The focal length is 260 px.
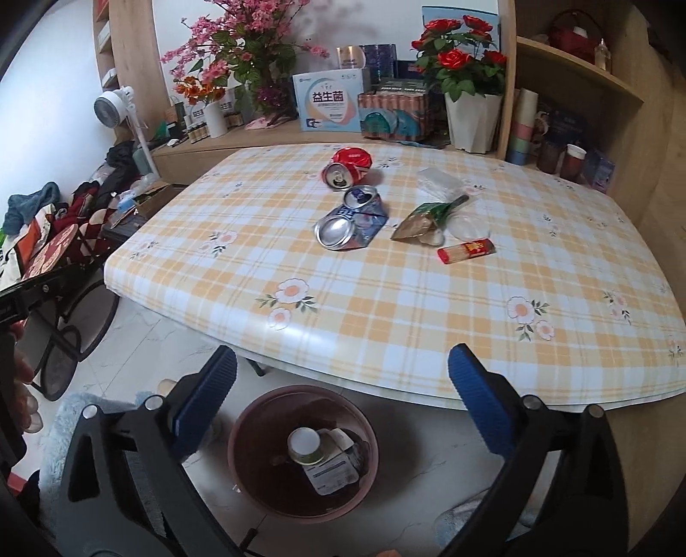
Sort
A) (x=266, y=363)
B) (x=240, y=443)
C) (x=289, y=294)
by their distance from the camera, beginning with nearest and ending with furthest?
1. (x=266, y=363)
2. (x=289, y=294)
3. (x=240, y=443)

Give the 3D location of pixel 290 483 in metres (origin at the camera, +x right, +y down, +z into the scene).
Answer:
(-0.120, 0.478, 0.455)

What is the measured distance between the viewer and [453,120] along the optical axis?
1.995 feet

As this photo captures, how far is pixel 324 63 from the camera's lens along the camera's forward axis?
90.9 cm

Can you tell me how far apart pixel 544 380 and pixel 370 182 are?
16.73 inches

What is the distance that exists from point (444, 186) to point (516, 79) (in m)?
0.720

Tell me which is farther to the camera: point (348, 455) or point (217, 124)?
point (217, 124)

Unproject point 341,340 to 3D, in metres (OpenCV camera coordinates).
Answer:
(-0.002, 0.065, 0.253)

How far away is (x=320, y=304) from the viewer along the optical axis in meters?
0.286

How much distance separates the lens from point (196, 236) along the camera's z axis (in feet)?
1.335

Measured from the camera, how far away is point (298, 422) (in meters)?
0.545

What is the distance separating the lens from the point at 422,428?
58.7cm

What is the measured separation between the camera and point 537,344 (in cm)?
21.8

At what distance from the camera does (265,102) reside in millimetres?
1013

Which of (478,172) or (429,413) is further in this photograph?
(429,413)

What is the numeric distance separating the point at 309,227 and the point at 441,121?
740mm

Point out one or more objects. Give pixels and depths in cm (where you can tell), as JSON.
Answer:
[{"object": "small red bottle", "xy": [467, 249], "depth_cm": 31.4}, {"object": "crushed blue can", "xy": [351, 223], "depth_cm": 34.3}, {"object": "crushed red can", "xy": [349, 164], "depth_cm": 42.0}, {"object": "white-lidded cup", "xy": [305, 445], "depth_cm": 48.6}, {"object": "brown trash bin", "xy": [257, 429], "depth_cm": 44.2}, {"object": "clear plastic wrapper", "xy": [437, 179]}]

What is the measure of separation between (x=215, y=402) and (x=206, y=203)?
515 millimetres
